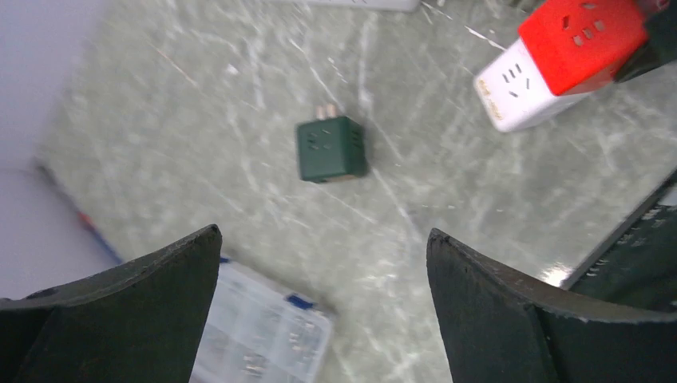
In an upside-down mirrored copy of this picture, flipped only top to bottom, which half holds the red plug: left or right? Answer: right
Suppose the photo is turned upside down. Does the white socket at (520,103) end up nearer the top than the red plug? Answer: yes
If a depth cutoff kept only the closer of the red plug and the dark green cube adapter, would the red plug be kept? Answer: yes
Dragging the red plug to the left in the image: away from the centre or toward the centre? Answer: toward the centre
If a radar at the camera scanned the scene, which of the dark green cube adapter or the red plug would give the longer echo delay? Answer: the dark green cube adapter
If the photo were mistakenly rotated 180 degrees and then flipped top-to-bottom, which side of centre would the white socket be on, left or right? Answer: left
